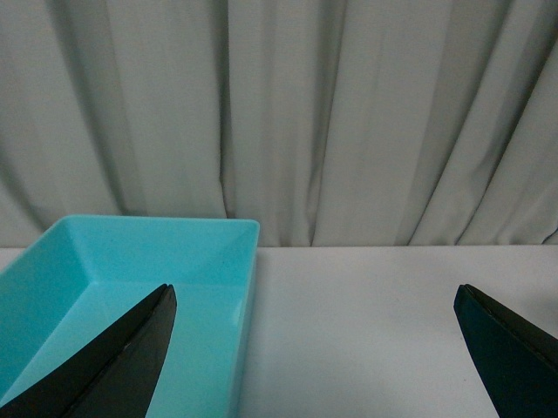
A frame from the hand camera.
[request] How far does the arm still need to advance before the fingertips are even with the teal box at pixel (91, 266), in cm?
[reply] 28.7 cm
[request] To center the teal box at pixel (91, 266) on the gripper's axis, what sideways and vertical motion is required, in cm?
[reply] 25.7 cm to the left and 22.0 cm down
